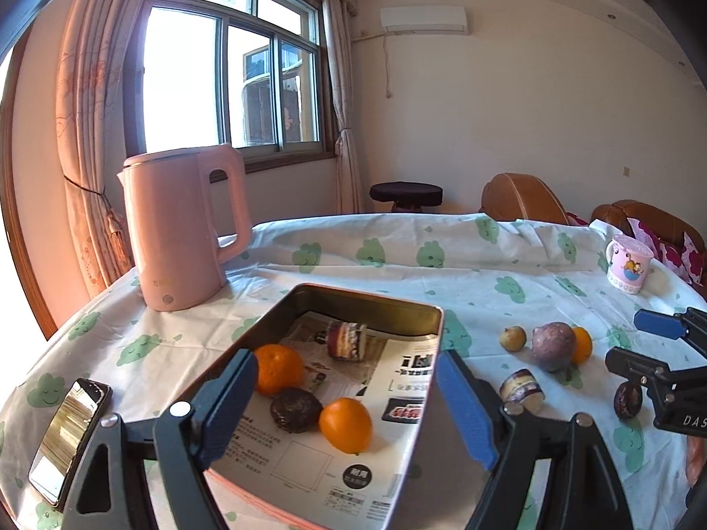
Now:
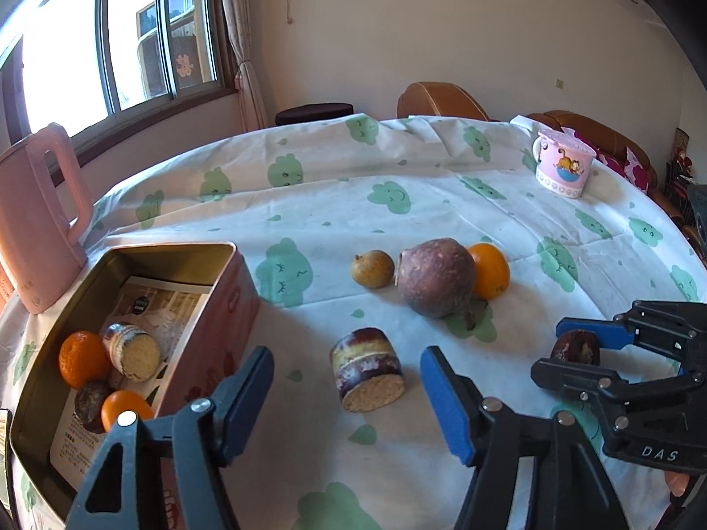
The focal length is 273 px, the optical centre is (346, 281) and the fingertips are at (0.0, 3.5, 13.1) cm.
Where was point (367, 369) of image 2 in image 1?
[531, 389]
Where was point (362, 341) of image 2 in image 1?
[524, 375]
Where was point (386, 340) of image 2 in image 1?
[534, 377]
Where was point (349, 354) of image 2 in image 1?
[518, 382]
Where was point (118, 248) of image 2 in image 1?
[313, 286]
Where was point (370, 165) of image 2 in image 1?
[493, 260]
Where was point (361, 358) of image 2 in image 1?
[527, 383]
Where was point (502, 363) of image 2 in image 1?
[587, 400]
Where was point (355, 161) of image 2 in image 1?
[483, 256]
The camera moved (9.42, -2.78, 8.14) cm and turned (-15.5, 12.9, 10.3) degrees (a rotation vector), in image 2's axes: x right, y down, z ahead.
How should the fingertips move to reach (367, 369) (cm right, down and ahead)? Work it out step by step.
Same point in image 1: (531, 389)
Lens distortion: too large to triangulate
Depth ≈ 11.1 cm
Right of the camera = (x - centre x) * depth / focal length = (367 - 346) * 11.1 / 273 = 0.9 cm
Down from the camera = (y - centre y) * depth / focal length = (369 - 281) * 11.1 / 273 = 3.6 cm
From the fingertips = (right, down, depth) - fingertips = (0.9, 3.6, 11.1) - (0.0, 3.5, 13.1) = (0.9, 0.1, -2.0) cm
Between the fingers? yes
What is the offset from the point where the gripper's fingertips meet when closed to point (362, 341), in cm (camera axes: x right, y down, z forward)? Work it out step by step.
Same point in image 1: (524, 375)
Lens distortion: too large to triangulate
Depth ≈ 12.3 cm
Right of the camera = (x - centre x) * depth / focal length = (362 - 346) * 12.3 / 273 = 0.7 cm
Down from the camera = (y - centre y) * depth / focal length = (341 - 281) * 12.3 / 273 = 2.7 cm
From the fingertips = (right, down, depth) - fingertips = (0.7, 2.7, 12.3) - (0.0, 3.5, 13.1) = (0.7, -0.8, -0.8) cm
Between the fingers? yes
